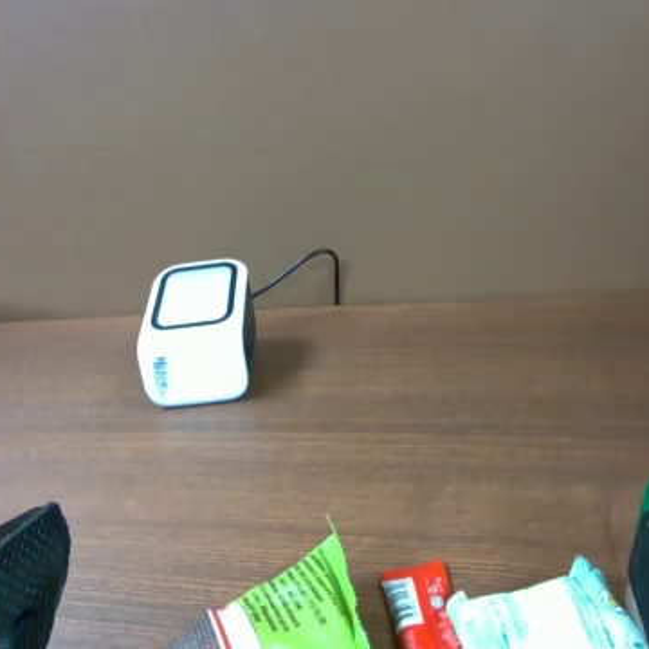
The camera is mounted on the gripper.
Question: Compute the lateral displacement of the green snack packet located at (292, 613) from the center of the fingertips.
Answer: Maybe 0.026 m left.

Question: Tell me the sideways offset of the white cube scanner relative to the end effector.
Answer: 0.128 m left to line up with the white cube scanner.

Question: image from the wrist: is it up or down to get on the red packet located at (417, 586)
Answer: Head down to aim at the red packet located at (417, 586).

